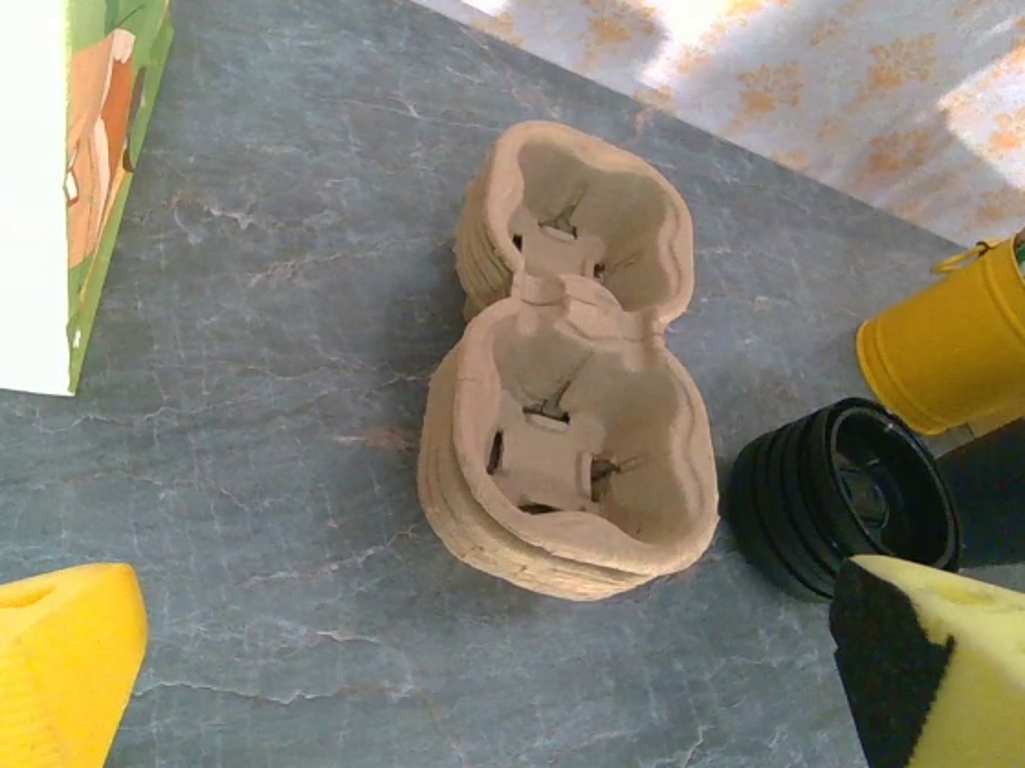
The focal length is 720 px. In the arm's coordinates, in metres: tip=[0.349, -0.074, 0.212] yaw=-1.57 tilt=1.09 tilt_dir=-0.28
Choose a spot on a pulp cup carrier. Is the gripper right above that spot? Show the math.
Pulp cup carrier: at (565, 382)
Spot straight below the gripper: (216, 710)
Gap right in the picture ≈ 0.113 m
Gap up in the picture ≈ 0.125 m
Picture right, in the arm's axes = (cos(yaw), sin(yaw)) = (cos(-1.57), sin(-1.57)) = (0.001, -1.000)
Picture up, in the arm's axes = (-sin(yaw), cos(yaw)) = (1.000, 0.001)
Move = gap right * picture right + gap up * picture up = 0.113 * (0.001, -1.000) + 0.125 * (1.000, 0.001) = (0.125, -0.113) m
Goal = tip + move = (0.349, -0.074) + (0.125, -0.113) = (0.474, -0.187) m
Distance to move = sqrt(0.125^2 + (-0.113)^2) = 0.169 m
Lined up (within 0.02 m)? 0.169 >= 0.02, so no
